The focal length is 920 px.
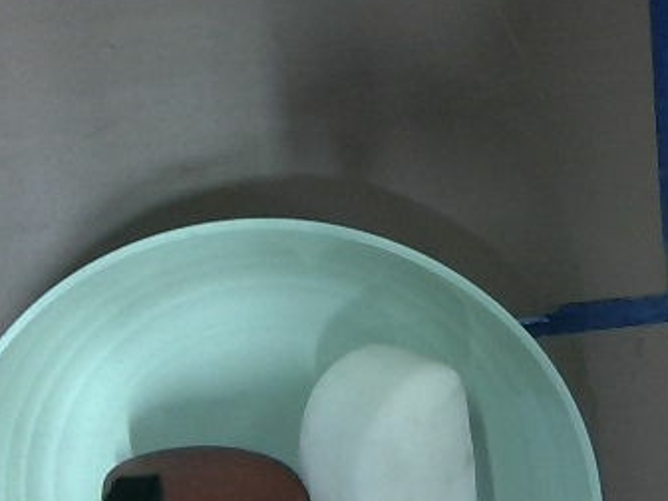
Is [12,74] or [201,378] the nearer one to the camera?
[12,74]

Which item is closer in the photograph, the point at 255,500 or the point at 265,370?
the point at 255,500

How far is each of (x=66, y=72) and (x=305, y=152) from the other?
7.6cm

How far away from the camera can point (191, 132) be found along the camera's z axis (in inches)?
11.09

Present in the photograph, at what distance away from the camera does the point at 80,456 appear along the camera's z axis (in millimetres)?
305

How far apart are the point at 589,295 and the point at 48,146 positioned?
17.6 centimetres

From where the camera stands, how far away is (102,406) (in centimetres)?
30.1

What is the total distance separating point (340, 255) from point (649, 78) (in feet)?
0.355

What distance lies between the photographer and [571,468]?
0.940ft

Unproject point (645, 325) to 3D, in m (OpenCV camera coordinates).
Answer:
(0.100, 0.024, 0.297)

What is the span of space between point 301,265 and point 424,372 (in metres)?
0.050

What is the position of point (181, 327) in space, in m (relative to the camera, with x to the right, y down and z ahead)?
(-0.047, 0.024, 0.293)

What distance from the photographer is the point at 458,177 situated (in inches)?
11.19

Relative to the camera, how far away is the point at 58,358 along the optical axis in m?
0.289

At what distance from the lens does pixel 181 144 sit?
28.3 cm

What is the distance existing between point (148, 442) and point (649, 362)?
0.538 ft

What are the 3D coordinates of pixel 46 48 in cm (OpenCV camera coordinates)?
(-8.6, -6.1, 27.6)

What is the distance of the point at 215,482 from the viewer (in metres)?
0.275

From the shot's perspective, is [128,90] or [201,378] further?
[201,378]

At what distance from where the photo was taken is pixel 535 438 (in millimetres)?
291

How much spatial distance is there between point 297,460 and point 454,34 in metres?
0.145
